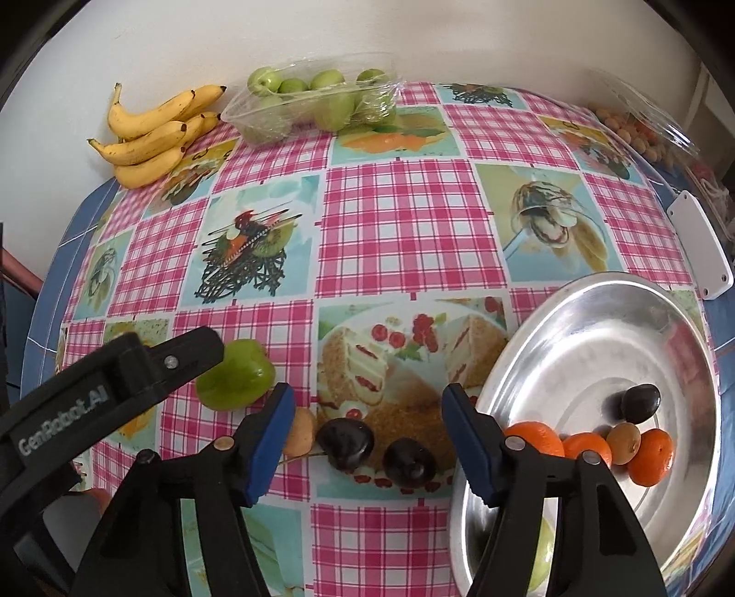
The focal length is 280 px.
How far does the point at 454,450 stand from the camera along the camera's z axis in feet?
0.442

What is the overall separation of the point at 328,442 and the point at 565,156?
325mm

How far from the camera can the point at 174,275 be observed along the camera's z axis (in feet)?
0.680

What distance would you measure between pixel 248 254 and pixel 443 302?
14.8 centimetres

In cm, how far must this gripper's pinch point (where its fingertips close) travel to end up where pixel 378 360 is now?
3.2

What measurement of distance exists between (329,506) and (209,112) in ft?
1.602

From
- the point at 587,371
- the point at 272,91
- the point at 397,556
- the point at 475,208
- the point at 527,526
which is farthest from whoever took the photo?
the point at 272,91

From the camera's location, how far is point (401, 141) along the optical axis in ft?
0.740

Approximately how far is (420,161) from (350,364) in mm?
176

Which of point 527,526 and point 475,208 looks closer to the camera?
point 527,526

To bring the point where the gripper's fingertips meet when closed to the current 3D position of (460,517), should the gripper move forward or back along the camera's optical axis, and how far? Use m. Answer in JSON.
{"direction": "back", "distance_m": 0.035}

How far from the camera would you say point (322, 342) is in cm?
16.7

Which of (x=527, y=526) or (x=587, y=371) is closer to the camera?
(x=527, y=526)

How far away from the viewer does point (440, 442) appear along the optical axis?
137mm

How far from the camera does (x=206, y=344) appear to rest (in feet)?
0.361

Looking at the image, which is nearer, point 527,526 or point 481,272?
point 527,526

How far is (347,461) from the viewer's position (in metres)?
0.124

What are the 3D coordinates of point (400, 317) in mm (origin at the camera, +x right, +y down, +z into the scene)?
(20, 1, 166)

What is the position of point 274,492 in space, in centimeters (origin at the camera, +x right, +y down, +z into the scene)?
(-5.5, 10.5, 13.6)

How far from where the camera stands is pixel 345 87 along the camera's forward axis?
19.6cm

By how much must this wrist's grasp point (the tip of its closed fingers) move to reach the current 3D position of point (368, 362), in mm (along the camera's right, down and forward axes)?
(0, -10, 29)

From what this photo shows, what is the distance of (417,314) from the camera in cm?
16.5

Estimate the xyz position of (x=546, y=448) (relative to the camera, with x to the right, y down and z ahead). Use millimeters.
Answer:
(81, 60, 97)

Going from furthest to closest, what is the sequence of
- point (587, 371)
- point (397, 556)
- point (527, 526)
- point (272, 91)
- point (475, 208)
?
1. point (272, 91)
2. point (475, 208)
3. point (587, 371)
4. point (397, 556)
5. point (527, 526)

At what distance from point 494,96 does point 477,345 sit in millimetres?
332

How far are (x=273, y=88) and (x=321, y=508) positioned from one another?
40.5cm

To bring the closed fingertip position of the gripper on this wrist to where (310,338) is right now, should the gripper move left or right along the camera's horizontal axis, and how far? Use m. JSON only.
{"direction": "left", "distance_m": 0.035}
